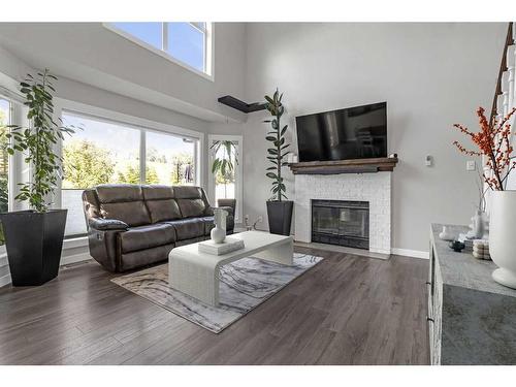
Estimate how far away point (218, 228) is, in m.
2.459
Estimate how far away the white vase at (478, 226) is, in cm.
165.7
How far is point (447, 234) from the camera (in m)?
1.777
